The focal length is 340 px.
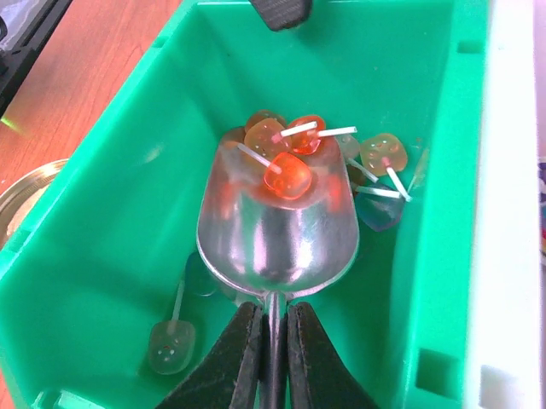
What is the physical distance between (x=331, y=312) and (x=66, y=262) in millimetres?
101

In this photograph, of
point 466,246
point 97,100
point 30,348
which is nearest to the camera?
point 466,246

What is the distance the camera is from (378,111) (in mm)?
156

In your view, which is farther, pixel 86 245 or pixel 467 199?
pixel 86 245

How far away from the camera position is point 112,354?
0.408 ft

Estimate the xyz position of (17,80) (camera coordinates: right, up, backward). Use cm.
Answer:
(-25.3, 12.2, -32.7)

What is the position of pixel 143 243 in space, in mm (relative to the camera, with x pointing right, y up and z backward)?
(-53, -16, -136)

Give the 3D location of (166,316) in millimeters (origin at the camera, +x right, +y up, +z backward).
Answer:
(-49, -52, -153)

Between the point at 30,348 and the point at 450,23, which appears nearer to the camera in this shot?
the point at 30,348

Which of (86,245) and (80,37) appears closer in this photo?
(86,245)

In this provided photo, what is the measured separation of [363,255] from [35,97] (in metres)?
0.32

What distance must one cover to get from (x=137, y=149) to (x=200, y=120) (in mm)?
42

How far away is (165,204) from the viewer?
14.5 centimetres

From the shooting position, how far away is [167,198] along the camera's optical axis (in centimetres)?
14.6

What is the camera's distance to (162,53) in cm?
13.3

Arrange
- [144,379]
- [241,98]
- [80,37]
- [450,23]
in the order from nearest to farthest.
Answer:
[450,23], [144,379], [241,98], [80,37]

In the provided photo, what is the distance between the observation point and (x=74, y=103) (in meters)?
0.28

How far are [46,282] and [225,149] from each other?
0.08m

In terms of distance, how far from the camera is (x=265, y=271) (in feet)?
0.34

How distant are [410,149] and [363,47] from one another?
5.7 centimetres

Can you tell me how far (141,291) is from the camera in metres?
0.14

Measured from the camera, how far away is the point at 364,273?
0.487 feet

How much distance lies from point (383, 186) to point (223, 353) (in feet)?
0.41
